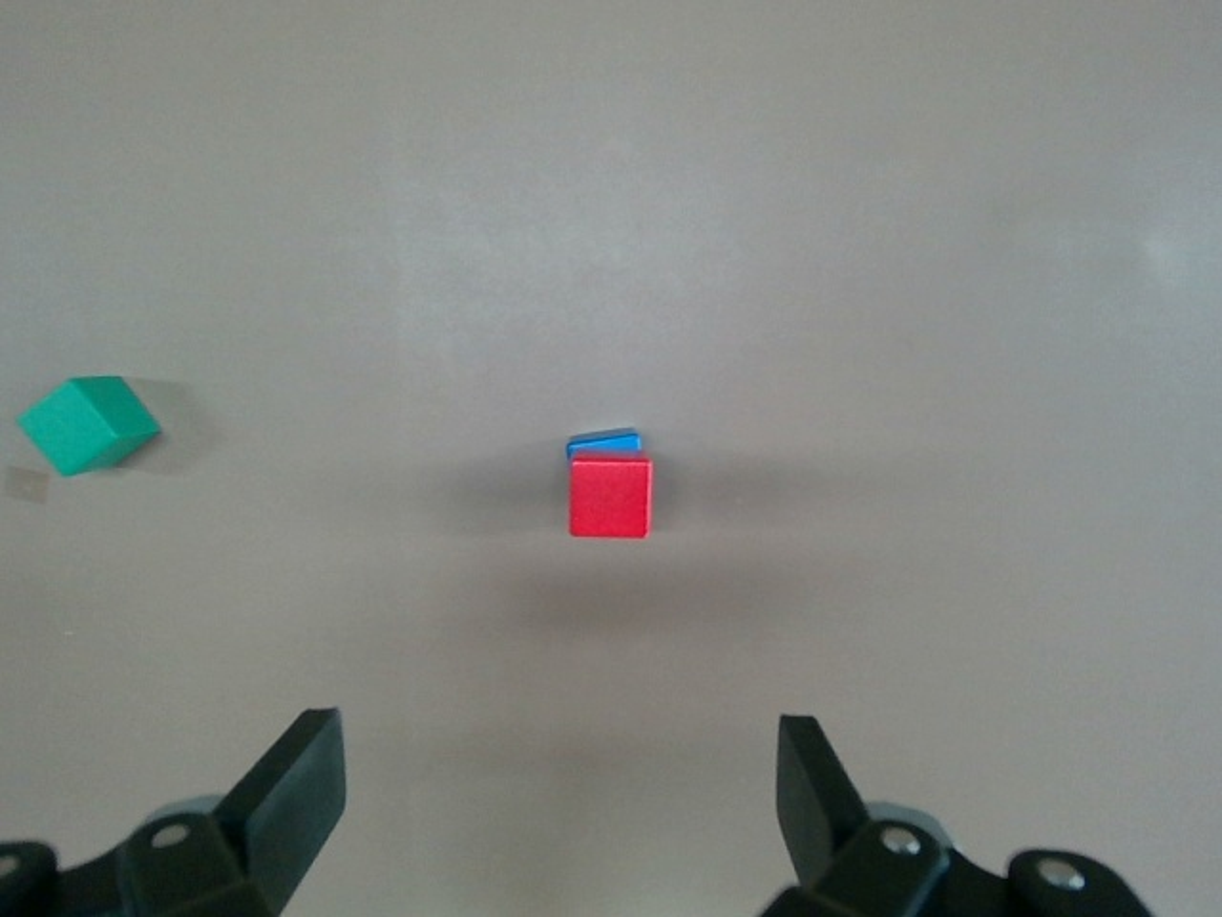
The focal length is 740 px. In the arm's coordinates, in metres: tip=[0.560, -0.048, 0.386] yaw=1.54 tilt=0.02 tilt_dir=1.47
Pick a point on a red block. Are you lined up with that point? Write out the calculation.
Red block: pixel (608, 482)
Going straight down, the gripper lands at: (584, 504)
Error right in the picture ≈ 0.015 m
Error up in the picture ≈ 0.013 m
Picture right, in the arm's axes = (cos(yaw), sin(yaw)) = (cos(1.54), sin(1.54)) = (0.031, 1.000)
Picture up, in the arm's axes = (-sin(yaw), cos(yaw)) = (-1.000, 0.031)
Move = error right · picture right + error up · picture up = 0.015 · (0.031, 1.000) + 0.013 · (-1.000, 0.031) = (-0.013, 0.015) m
Goal = tip + move = (0.560, -0.048) + (-0.013, 0.015) = (0.547, -0.033) m
Length of the move = √((-0.013)² + 0.015²) = 0.01985 m
Lined up (within 0.02 m)? 0.01985 < 0.02, so yes
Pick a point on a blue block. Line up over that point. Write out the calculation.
Blue block: pixel (608, 440)
Going straight down, the gripper lands at: (584, 504)
Error right in the picture ≈ 0.015 m
Error up in the picture ≈ 0.034 m
Picture right, in the arm's axes = (cos(yaw), sin(yaw)) = (cos(1.54), sin(1.54)) = (0.031, 1.000)
Picture up, in the arm's axes = (-sin(yaw), cos(yaw)) = (-1.000, 0.031)
Move = error right · picture right + error up · picture up = 0.015 · (0.031, 1.000) + 0.034 · (-1.000, 0.031) = (-0.034, 0.016) m
Goal = tip + move = (0.560, -0.048) + (-0.034, 0.016) = (0.526, -0.032) m
Length of the move = √((-0.034)² + 0.016²) = 0.038 m
Lined up before moving (within 0.02 m)? 0.038 ≥ 0.02, so no
